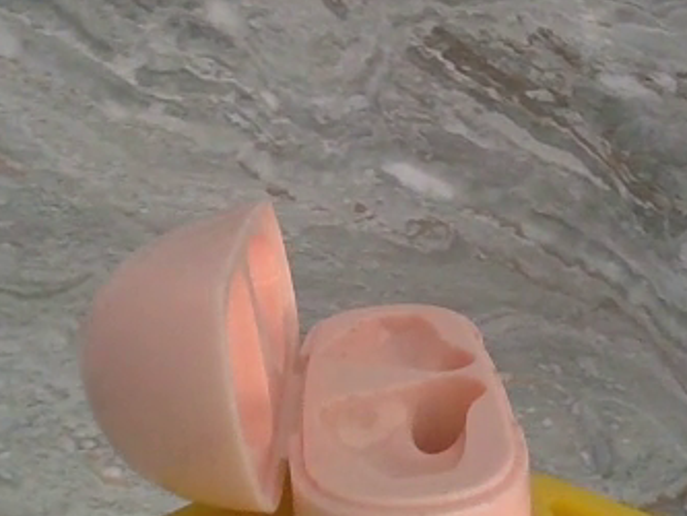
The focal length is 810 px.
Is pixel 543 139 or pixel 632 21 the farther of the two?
pixel 632 21

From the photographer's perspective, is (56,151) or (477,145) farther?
(477,145)

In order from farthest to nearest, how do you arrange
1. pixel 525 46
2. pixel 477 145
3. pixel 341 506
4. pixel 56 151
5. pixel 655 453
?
pixel 525 46, pixel 477 145, pixel 655 453, pixel 56 151, pixel 341 506

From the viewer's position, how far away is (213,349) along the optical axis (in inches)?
2.60

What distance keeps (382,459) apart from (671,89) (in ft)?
1.393

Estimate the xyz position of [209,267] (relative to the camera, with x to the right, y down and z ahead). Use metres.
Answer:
(-0.012, 0.001, 0.071)

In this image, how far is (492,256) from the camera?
337 mm

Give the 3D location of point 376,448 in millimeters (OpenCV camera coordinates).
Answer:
(3, 16, 70)

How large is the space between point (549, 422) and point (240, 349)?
0.842ft

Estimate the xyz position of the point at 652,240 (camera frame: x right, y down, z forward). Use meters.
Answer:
(0.147, -0.008, 0.375)

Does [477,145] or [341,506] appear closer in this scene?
[341,506]

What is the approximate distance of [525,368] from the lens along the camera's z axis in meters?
0.316

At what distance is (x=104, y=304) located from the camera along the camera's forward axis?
72 mm

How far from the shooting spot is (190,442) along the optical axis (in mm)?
69

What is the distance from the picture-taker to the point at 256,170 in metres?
0.318

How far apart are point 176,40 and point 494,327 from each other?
175mm

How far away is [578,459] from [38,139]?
230 mm

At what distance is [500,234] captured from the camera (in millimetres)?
345

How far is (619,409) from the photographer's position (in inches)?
12.67

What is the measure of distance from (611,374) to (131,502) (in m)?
0.193

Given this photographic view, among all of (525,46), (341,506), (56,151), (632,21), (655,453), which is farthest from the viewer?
(632,21)

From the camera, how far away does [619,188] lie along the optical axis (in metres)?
0.383

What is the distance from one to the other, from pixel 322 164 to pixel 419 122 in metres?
0.056
